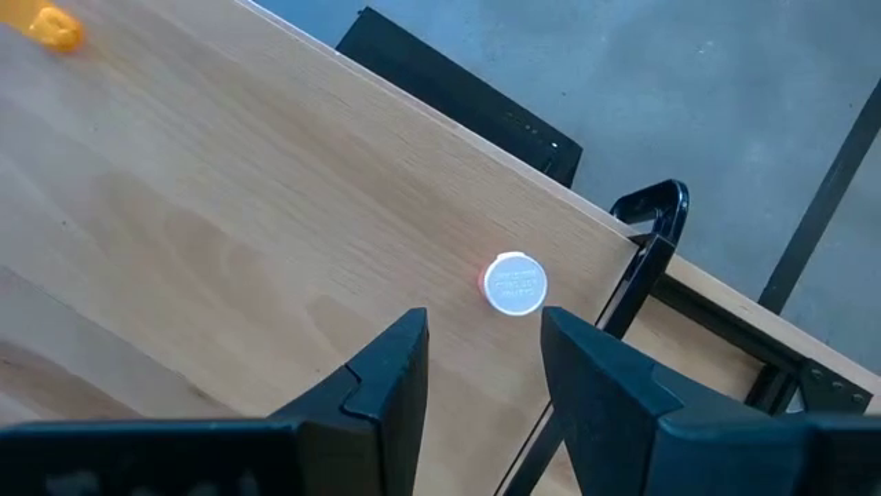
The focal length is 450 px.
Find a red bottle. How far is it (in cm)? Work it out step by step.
Position in the image: (516, 287)
Endpoints: (498, 311), (532, 259)
Size in pixels = sqrt((532 - 498)^2 + (311 - 259)^2) = 62 px
Actual size: about 2.6 cm
Depth = focal length * actual size / size in pixels = 450 * 2.6 / 62 = 18.9 cm
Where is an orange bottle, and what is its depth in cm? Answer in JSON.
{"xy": [57, 28], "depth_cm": 24.1}
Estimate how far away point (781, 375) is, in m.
0.386
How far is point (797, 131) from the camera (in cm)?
127.6
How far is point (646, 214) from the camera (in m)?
0.410
